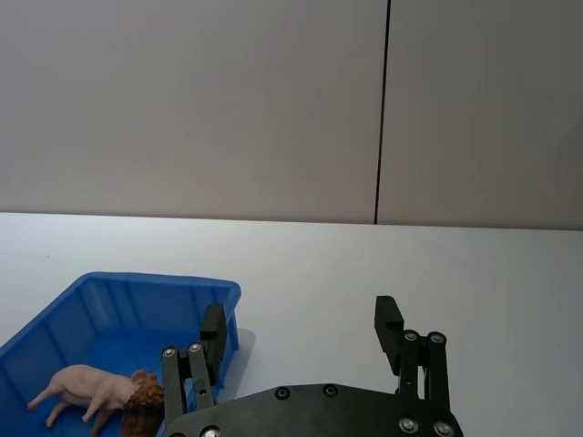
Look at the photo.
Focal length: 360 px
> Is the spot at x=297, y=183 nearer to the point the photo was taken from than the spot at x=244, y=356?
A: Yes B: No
B
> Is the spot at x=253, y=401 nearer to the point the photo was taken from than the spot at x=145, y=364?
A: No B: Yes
B
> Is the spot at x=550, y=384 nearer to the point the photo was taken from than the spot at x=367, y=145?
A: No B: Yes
B
